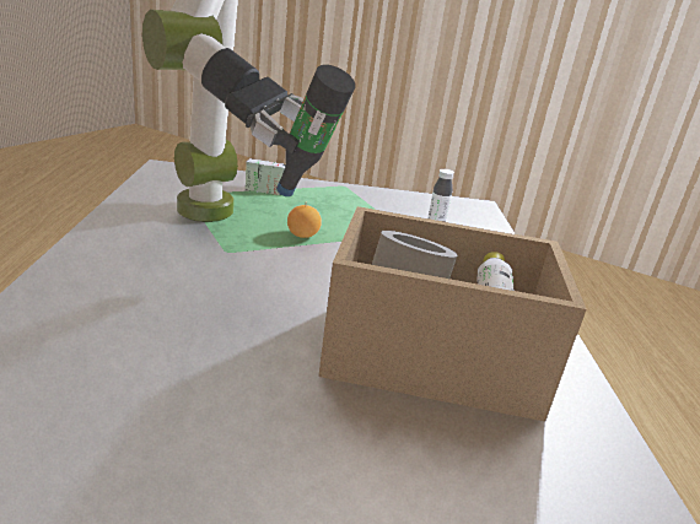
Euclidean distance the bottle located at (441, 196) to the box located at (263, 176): 410 mm
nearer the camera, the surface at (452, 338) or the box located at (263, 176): the surface at (452, 338)
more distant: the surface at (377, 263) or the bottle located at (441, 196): the bottle located at (441, 196)
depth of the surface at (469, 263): 856 mm
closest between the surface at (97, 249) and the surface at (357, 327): the surface at (357, 327)
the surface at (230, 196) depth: 1197 mm
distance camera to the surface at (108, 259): 970 mm
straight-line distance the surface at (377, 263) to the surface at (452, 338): 139 mm
